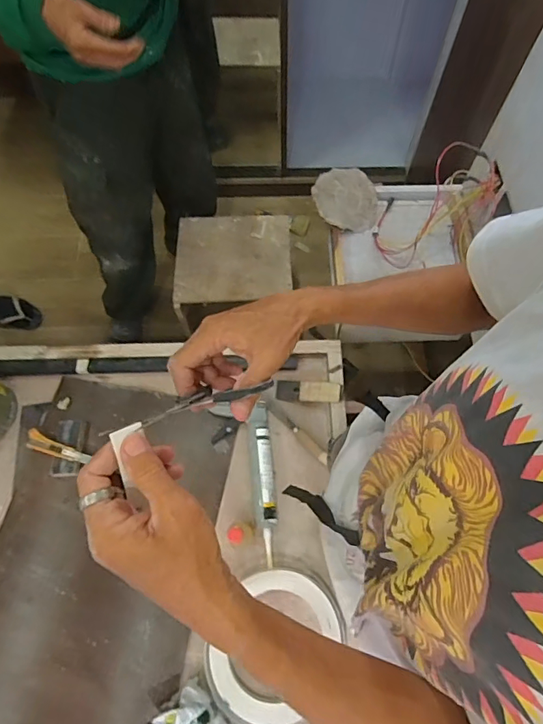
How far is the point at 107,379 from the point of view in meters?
1.16

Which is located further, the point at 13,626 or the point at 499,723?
the point at 13,626

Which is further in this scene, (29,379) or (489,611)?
(29,379)

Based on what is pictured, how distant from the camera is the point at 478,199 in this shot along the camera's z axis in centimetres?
99.5

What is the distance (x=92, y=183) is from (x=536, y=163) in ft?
3.23

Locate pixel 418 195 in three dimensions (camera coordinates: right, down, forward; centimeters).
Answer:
(41.2, -47.0, 115.3)

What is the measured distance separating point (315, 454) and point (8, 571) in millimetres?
703

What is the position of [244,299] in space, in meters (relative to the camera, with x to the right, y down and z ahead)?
(-0.072, -0.195, 1.279)

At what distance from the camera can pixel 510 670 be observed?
0.23 metres

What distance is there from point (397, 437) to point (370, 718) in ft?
0.66

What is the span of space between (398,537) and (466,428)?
128 mm

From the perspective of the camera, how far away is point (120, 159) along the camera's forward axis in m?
1.03

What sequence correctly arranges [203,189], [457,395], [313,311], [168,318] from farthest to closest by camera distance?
[168,318] → [203,189] → [313,311] → [457,395]

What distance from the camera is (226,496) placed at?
3.535ft

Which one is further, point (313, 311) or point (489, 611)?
point (313, 311)

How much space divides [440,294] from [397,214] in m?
0.81

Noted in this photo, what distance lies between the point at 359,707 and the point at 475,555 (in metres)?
0.14

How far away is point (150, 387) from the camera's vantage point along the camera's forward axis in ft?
3.78

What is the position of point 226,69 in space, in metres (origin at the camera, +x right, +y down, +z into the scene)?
(-0.173, -1.197, 1.697)

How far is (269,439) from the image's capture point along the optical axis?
1.08 meters

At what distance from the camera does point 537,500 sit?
0.23 meters

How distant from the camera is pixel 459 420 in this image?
11.62 inches

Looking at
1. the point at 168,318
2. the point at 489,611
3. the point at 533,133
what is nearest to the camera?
the point at 489,611
